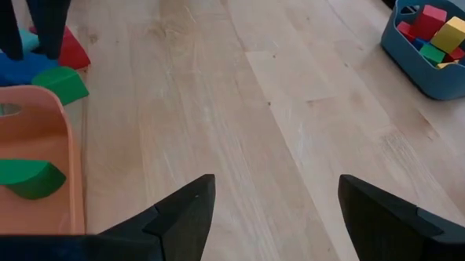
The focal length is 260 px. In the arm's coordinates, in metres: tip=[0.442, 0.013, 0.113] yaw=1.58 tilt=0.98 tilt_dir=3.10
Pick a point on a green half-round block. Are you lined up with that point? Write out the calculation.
Green half-round block: pixel (34, 178)
Where the gripper would land, going straight down: (257, 246)
Gap right in the picture ≈ -0.167 m
Gap up in the picture ≈ 0.036 m
Picture right, in the arm's axes = (cos(yaw), sin(yaw)) = (cos(1.58), sin(1.58)) = (-0.009, 1.000)
Picture up, in the arm's axes = (-sin(yaw), cos(yaw)) = (-1.000, -0.009)
Move = gap right × picture right + gap up × picture up = -0.167 × (-0.009, 1.000) + 0.036 × (-1.000, -0.009) = (-0.034, -0.167) m
Goal = tip + move = (0.442, 0.013) + (-0.034, -0.167) = (0.408, -0.154) m
Distance to move = √((-0.034)² + (-0.167)²) = 0.170 m
Lined up (within 0.02 m)? 0.170 ≥ 0.02, so no
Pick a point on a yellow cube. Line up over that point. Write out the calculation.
Yellow cube: pixel (456, 29)
Where the gripper would land, going straight down: (257, 246)
Gap right in the picture ≈ 0.249 m
Gap up in the picture ≈ 0.250 m
Picture right, in the arm's axes = (cos(yaw), sin(yaw)) = (cos(1.58), sin(1.58)) = (-0.009, 1.000)
Picture up, in the arm's axes = (-sin(yaw), cos(yaw)) = (-1.000, -0.009)
Move = gap right × picture right + gap up × picture up = 0.249 × (-0.009, 1.000) + 0.250 × (-1.000, -0.009) = (-0.252, 0.247) m
Goal = tip + move = (0.442, 0.013) + (-0.252, 0.247) = (0.190, 0.260) m
Distance to move = √((-0.252)² + 0.247²) = 0.353 m
Lined up before moving (within 0.02 m)? 0.353 ≥ 0.02, so no
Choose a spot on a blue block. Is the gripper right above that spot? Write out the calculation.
Blue block: pixel (18, 70)
Where the gripper would land, going straight down: (257, 246)
Gap right in the picture ≈ -0.234 m
Gap up in the picture ≈ 0.148 m
Picture right, in the arm's axes = (cos(yaw), sin(yaw)) = (cos(1.58), sin(1.58)) = (-0.009, 1.000)
Picture up, in the arm's axes = (-sin(yaw), cos(yaw)) = (-1.000, -0.009)
Move = gap right × picture right + gap up × picture up = -0.234 × (-0.009, 1.000) + 0.148 × (-1.000, -0.009) = (-0.146, -0.235) m
Goal = tip + move = (0.442, 0.013) + (-0.146, -0.235) = (0.296, -0.222) m
Distance to move = √((-0.146)² + (-0.235)²) = 0.277 m
Lined up (within 0.02 m)? 0.277 ≥ 0.02, so no
